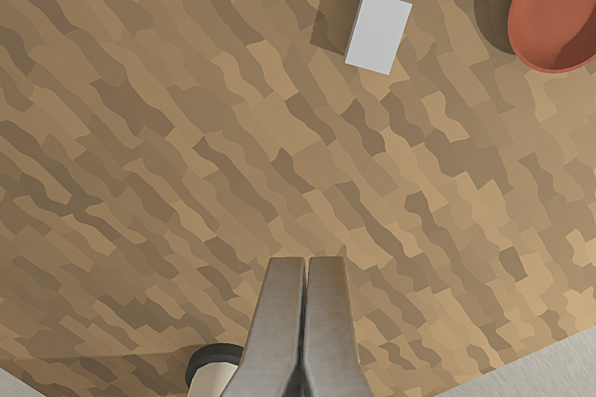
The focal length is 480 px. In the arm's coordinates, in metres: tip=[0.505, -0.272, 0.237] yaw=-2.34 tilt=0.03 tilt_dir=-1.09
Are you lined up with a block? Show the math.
Block: pixel (377, 34)
Spot straight below the gripper: (322, 27)
Gap right in the image ≈ 0.042 m
Gap up in the image ≈ -0.001 m
Image right, in the arm's axes = (cos(yaw), sin(yaw)) = (cos(-2.34), sin(-2.34)) = (-0.696, -0.718)
Image up, in the arm's axes = (-sin(yaw), cos(yaw)) = (0.718, -0.696)
Move = gap right × image right + gap up × image up = 0.042 × (-0.696, -0.718) + (-0.001) × (0.718, -0.696) = (-0.030, -0.029) m
New position = tip + move = (0.505, -0.272) + (-0.030, -0.029) = (0.475, -0.301) m
Distance to move = √((-0.030)² + (-0.029)²) = 0.042 m
Lined up (within 0.02 m)? 0.042 ≥ 0.02, so no
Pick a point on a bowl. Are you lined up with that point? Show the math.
Bowl: pixel (563, 31)
Spot straight below the gripper: (322, 27)
Gap right in the image ≈ 0.194 m
Gap up in the image ≈ -0.005 m
Image right, in the arm's axes = (cos(yaw), sin(yaw)) = (cos(-2.34), sin(-2.34)) = (-0.696, -0.718)
Image up, in the arm's axes = (-sin(yaw), cos(yaw)) = (0.718, -0.696)
Move = gap right × image right + gap up × image up = 0.194 × (-0.696, -0.718) + (-0.005) × (0.718, -0.696) = (-0.139, -0.136) m
New position = tip + move = (0.505, -0.272) + (-0.139, -0.136) = (0.366, -0.408) m
Distance to move = √((-0.139)² + (-0.136)²) = 0.194 m
Lined up (within 0.02 m)? 0.194 ≥ 0.02, so no
